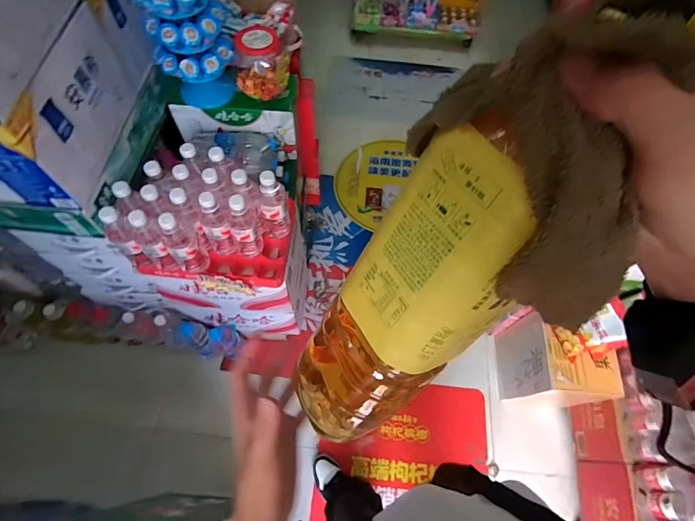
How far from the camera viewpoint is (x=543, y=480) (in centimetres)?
128.6

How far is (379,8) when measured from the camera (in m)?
2.172

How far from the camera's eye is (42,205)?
0.735m

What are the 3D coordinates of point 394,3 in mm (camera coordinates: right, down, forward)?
(268, -1460, 2156)

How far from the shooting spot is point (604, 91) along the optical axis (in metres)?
0.136

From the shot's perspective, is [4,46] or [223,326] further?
[223,326]

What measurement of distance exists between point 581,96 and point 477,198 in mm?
51

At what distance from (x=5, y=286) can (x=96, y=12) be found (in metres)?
1.014

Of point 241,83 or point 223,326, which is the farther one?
point 223,326

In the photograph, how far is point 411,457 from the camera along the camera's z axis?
134.9cm

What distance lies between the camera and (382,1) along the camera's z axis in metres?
2.150

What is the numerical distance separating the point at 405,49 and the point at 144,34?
1.737 metres

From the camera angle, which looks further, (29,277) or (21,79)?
(29,277)

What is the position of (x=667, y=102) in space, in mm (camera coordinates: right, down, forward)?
(109, -54, 129)

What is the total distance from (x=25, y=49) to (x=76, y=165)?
19.5cm

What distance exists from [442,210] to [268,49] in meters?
0.932

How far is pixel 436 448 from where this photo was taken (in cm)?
136.1

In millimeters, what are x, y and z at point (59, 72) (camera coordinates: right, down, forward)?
(-494, -323, 651)

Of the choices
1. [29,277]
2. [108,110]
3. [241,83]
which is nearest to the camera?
[108,110]

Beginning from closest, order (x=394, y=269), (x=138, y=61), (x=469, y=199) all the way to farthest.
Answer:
(x=469, y=199), (x=394, y=269), (x=138, y=61)

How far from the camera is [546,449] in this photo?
128.6 cm

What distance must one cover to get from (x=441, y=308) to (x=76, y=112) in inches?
31.54

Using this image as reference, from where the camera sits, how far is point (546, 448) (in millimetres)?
1285
